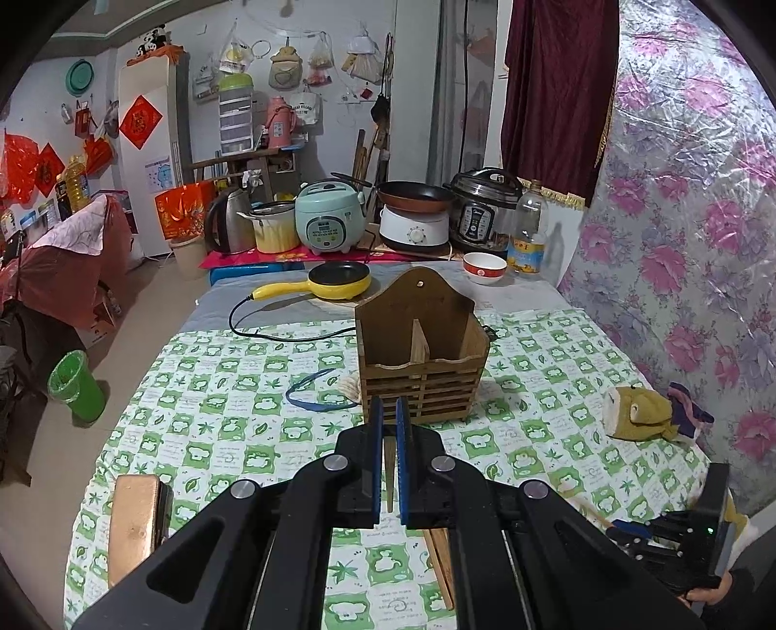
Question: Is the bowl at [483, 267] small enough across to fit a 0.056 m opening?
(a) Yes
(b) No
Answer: b

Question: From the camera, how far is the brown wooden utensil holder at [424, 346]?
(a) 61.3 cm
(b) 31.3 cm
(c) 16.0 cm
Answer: b

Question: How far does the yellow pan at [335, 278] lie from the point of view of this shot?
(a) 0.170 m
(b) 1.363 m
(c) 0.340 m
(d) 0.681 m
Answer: d

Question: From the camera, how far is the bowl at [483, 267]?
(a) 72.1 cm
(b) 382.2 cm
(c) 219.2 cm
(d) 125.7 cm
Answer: a

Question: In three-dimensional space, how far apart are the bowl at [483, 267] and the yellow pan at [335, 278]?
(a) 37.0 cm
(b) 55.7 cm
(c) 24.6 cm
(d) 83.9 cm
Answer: a

